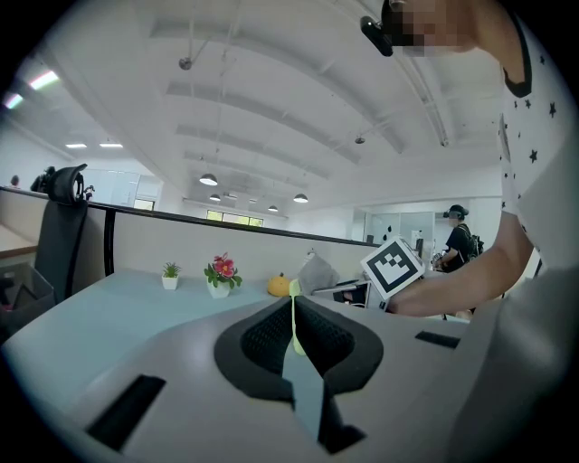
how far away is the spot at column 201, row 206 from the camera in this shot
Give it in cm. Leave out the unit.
509
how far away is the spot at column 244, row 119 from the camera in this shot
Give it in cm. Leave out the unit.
275
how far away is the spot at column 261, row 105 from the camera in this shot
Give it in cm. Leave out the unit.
241
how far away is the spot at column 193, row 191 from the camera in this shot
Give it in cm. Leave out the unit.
497
